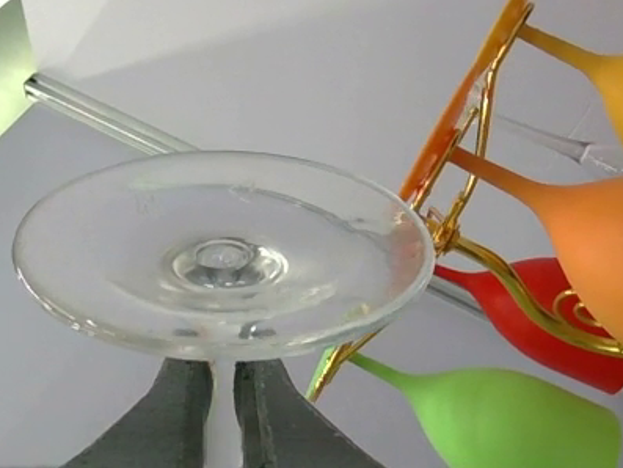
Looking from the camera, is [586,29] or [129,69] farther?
[129,69]

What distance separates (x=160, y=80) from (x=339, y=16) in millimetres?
294

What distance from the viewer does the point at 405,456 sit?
0.81 m

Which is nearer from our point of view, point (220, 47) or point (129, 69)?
point (220, 47)

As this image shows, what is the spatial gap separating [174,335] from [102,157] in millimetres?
919

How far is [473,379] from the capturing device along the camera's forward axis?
0.41 metres

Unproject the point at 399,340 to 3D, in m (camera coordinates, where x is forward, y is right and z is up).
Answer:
(0.888, 0.111, -0.138)

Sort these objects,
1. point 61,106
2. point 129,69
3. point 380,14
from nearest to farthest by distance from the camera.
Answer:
point 380,14 → point 129,69 → point 61,106

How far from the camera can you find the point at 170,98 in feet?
3.01

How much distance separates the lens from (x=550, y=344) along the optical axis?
1.520 ft

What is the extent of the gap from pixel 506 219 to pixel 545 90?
184 millimetres

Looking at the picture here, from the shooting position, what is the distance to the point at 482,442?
39.3 cm

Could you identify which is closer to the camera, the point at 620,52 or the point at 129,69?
the point at 620,52

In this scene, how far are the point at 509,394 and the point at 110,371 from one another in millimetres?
541

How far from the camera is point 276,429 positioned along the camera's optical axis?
9.0 cm

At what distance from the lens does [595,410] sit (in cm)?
40.7

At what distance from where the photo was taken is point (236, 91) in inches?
33.60

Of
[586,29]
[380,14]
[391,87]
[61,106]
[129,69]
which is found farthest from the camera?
[61,106]

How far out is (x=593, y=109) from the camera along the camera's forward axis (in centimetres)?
66.3

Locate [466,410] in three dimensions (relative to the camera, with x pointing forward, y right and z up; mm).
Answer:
(401, 89, -103)

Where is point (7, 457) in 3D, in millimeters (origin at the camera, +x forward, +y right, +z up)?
(723, -346, -254)

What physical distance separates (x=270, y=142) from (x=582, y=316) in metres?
0.56

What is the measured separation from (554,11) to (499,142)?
0.15 meters
